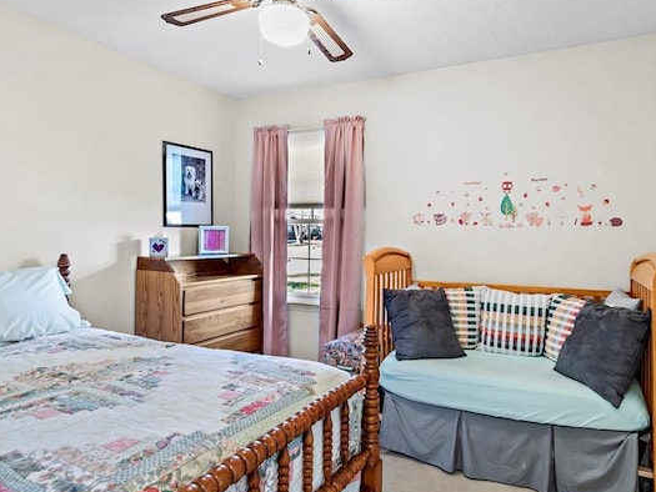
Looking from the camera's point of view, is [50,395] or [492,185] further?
[492,185]

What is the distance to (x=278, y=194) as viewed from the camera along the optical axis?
12.8ft

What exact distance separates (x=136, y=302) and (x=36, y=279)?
0.95m

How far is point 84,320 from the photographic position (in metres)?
2.85

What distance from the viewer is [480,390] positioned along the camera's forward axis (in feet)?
7.46

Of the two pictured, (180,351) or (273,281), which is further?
(273,281)

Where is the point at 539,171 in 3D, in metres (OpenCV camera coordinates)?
(1.42, -0.50, 3.00)

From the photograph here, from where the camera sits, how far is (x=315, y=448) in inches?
55.8

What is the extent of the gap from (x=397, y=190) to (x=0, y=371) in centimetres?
266

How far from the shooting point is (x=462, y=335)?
2815 mm

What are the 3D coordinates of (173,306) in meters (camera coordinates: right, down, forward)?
(-1.06, 0.41, 3.10)

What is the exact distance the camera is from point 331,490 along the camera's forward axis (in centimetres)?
142

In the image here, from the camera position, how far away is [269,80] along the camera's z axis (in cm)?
363

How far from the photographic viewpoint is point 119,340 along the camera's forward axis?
2230 mm

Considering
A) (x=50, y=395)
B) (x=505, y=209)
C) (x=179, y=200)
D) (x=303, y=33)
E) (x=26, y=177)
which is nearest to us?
(x=50, y=395)

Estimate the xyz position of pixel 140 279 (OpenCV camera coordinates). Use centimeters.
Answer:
(-135, 24, 328)

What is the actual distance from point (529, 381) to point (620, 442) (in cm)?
44

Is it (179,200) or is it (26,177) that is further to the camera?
(179,200)

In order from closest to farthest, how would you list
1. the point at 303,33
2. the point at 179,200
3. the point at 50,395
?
the point at 50,395
the point at 303,33
the point at 179,200

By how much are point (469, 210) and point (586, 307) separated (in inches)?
43.8

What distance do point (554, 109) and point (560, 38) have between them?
433 millimetres

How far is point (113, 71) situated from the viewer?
3088mm

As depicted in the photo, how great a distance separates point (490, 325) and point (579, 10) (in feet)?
6.07
